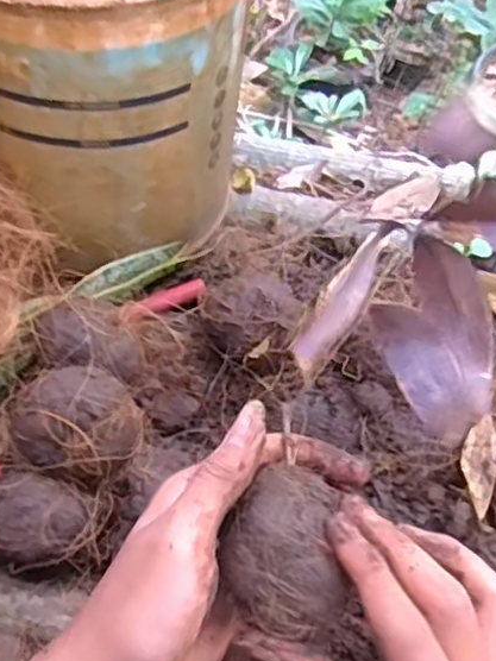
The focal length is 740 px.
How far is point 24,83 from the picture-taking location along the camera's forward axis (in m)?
0.36

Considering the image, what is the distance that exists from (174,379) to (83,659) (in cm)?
19.4

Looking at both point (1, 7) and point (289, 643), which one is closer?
point (289, 643)

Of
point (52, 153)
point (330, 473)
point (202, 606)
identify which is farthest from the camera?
point (52, 153)

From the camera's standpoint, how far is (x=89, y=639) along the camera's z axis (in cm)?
25.2

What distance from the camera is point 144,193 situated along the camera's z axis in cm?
42.1

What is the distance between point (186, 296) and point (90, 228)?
0.239 ft

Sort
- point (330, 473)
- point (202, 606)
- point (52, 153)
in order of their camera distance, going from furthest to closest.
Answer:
point (52, 153) > point (330, 473) > point (202, 606)

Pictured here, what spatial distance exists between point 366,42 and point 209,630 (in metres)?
1.88

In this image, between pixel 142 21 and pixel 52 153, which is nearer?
pixel 142 21

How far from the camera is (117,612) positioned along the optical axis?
0.815 ft

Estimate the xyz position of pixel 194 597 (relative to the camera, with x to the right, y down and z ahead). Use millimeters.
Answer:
(-19, 92, 248)

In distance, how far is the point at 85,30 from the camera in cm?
33.5

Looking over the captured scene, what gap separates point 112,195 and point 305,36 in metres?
1.60

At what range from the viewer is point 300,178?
1.810ft

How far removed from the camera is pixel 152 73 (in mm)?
364

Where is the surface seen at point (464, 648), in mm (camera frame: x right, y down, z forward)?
(76, 113, 263)

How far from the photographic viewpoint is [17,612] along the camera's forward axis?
0.35 meters

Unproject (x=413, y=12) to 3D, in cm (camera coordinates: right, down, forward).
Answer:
(43.7, -85.3, 208.5)

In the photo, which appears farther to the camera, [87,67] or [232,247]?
[232,247]

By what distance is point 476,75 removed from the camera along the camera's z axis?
1.95m

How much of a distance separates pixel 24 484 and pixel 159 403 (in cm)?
10.1

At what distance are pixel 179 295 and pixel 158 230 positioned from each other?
0.140 feet
